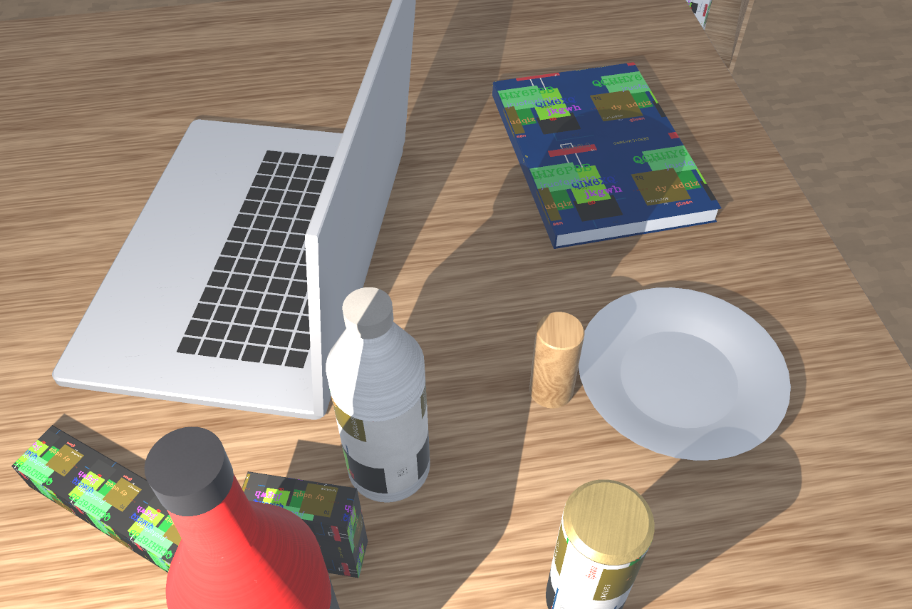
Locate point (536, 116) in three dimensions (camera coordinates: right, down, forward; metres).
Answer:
(0.087, -0.202, 0.894)

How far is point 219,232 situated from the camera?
796 mm

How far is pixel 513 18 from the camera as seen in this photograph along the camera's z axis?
41.28 inches

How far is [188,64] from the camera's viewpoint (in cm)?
98.8

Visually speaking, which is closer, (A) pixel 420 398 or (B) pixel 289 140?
(A) pixel 420 398

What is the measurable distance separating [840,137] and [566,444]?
5.558 feet

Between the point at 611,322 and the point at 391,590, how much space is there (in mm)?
292

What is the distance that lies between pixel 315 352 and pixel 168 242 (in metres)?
0.27

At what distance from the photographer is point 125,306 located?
2.422 ft

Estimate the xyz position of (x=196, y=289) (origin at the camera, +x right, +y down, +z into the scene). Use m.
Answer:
(-0.235, -0.013, 0.750)

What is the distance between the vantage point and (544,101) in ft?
2.98

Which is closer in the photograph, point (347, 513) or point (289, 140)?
point (347, 513)

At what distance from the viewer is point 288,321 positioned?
72.6 centimetres

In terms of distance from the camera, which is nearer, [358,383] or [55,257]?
[358,383]

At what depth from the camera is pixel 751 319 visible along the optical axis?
2.355 feet

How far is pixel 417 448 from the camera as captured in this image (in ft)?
1.94

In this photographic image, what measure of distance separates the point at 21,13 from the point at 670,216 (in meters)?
2.29
